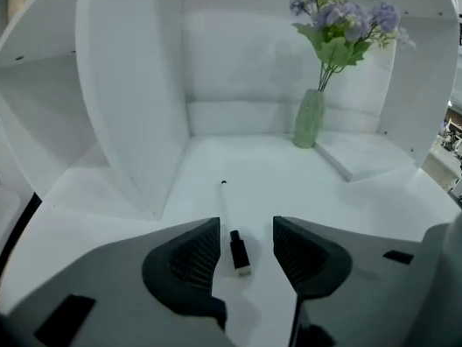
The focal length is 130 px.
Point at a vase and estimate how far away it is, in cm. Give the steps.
Location: (308, 118)
Edges: (296, 115), (321, 122)
Apparent span = sqrt((321 - 296)^2 + (122 - 115)^2) = 26 px
Real span ≈ 5.4 cm
Distance = focal length * real span / apparent span = 130 * 5.4 / 26 = 27.0 cm
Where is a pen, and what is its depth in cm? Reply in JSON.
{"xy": [239, 253], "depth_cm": 10.4}
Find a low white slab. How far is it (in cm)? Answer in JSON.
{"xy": [365, 155], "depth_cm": 26.1}
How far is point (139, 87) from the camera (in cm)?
10.5
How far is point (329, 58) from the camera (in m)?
0.163
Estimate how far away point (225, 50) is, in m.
0.250
